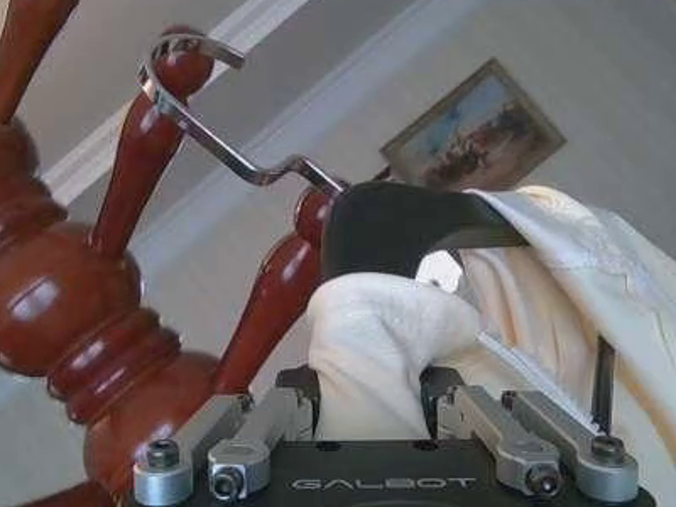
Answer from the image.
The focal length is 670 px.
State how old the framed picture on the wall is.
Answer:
Can't tell from the photo.
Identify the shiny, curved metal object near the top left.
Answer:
It is the metal hook of a clothes hanger.
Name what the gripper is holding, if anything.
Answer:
Cream-coloured fabric
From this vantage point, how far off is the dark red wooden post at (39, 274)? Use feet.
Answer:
1.0
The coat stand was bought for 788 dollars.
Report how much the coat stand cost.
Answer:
The coat stand cost 788 dollars.
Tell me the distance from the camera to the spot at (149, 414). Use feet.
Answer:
1.0
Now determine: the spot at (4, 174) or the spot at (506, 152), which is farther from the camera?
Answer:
spot at (506, 152)
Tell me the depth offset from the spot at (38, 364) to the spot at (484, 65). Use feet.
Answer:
10.8
